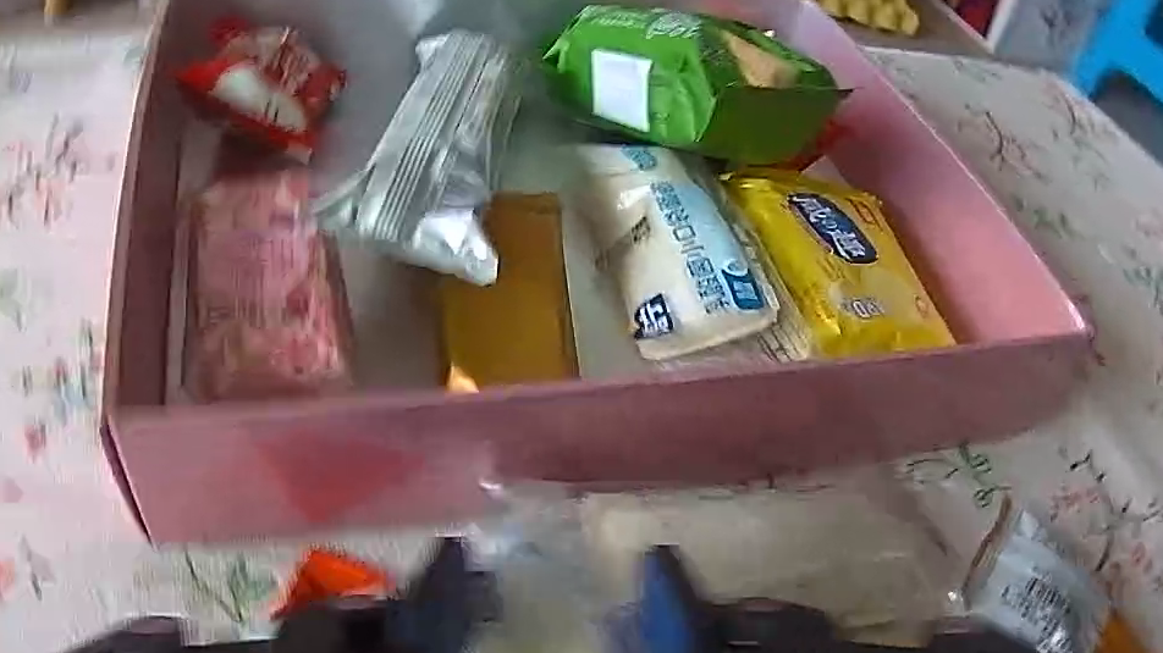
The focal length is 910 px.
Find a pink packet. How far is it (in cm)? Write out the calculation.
Pixel: (266, 294)
Edges: (189, 290), (339, 275)
Apparent size = √((339 − 189)² + (290 − 275)²) = 151 px
Physical size ≈ 3.6 cm
Depth = focal length × physical size ÷ apparent size = 910 × 3.6 ÷ 151 = 21.7 cm
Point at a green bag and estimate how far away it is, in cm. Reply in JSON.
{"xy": [681, 79], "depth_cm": 24.9}
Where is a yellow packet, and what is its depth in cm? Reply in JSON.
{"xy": [830, 245], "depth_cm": 26.0}
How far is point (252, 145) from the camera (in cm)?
24.7
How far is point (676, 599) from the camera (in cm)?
11.6
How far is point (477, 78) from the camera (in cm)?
26.9
